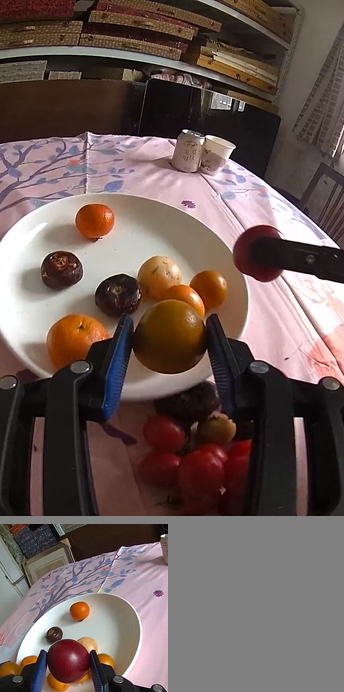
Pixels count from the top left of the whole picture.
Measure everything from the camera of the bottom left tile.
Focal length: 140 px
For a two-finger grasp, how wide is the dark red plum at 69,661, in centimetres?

3.9 cm

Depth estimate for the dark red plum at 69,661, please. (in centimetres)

11.1 cm

